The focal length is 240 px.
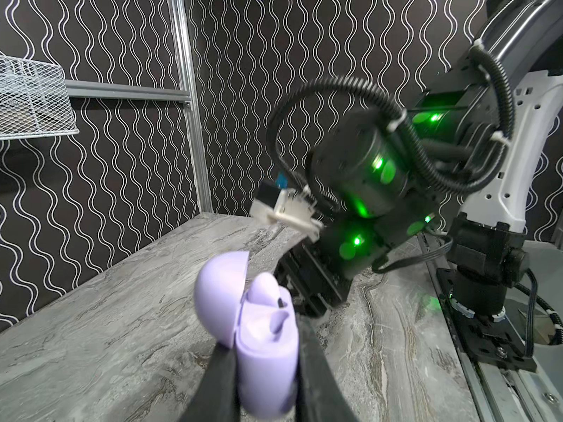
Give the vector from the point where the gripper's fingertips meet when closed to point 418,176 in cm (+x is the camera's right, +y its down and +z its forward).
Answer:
(11.3, -7.2, 9.5)

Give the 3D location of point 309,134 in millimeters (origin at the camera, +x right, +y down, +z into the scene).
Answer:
(81, -217, 705)

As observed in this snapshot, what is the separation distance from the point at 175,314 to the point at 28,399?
0.191 meters

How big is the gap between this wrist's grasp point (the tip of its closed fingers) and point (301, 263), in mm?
136

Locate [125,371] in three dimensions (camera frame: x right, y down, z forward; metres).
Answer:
(-0.222, 0.211, 0.336)

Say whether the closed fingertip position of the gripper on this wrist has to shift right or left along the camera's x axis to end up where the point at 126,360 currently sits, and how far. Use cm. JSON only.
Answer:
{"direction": "left", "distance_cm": 22.5}

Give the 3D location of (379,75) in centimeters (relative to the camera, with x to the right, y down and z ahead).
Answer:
(24.6, -32.0, 59.0)

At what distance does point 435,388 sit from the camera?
31.0cm

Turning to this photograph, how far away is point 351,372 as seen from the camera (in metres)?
0.330

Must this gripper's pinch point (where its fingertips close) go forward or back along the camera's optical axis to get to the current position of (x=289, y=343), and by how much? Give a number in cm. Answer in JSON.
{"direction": "back", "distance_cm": 2.7}

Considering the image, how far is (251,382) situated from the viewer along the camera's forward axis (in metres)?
0.065

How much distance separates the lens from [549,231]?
591 millimetres

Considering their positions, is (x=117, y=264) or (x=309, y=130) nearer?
(x=117, y=264)

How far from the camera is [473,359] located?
344 mm

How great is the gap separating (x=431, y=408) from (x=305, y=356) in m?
0.326

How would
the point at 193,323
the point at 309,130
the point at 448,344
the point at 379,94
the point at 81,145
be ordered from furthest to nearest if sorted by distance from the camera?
the point at 309,130, the point at 81,145, the point at 193,323, the point at 448,344, the point at 379,94

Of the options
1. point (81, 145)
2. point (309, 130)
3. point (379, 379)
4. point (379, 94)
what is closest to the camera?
point (379, 94)

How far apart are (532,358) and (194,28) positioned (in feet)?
3.416

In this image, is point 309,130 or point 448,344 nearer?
point 448,344

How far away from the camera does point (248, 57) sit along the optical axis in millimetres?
699

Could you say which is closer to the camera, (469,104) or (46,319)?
(469,104)

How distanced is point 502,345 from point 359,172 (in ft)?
1.200

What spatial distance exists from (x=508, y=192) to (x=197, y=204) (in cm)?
86.6

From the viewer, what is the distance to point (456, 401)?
29.8 cm

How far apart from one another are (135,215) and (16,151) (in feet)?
0.939

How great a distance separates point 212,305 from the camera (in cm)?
7.3

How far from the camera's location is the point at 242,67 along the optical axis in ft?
2.350
